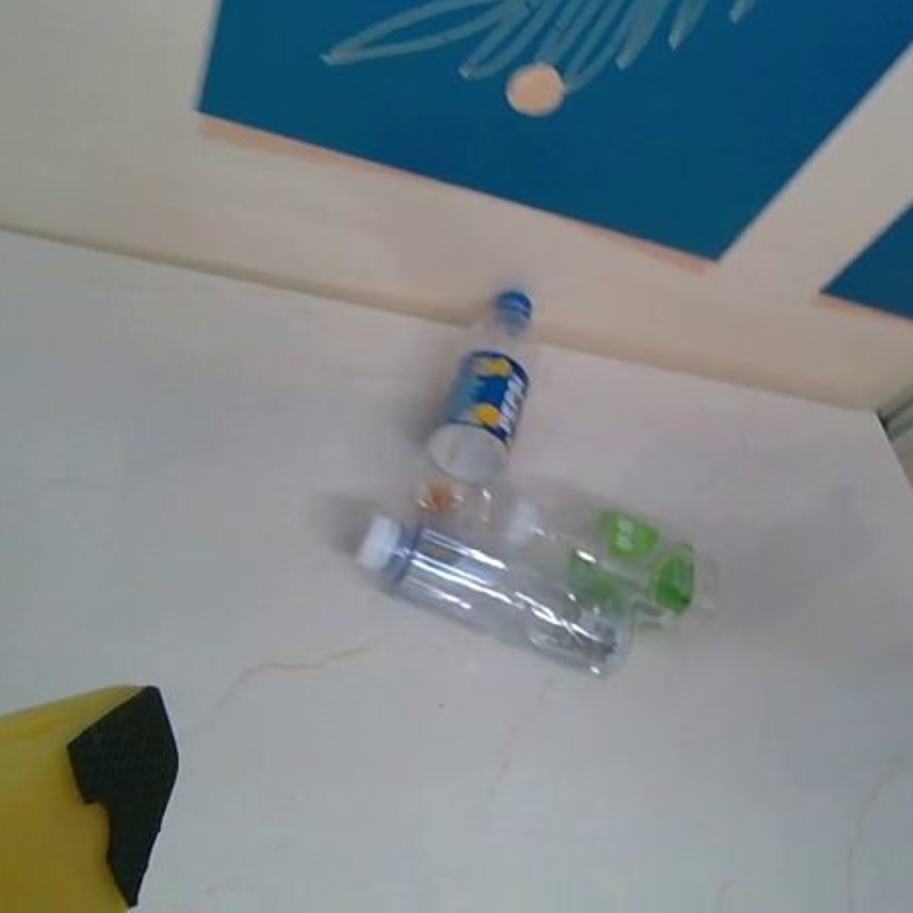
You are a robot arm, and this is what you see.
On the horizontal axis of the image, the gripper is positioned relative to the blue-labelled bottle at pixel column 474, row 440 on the right.
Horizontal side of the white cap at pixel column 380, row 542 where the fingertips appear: right
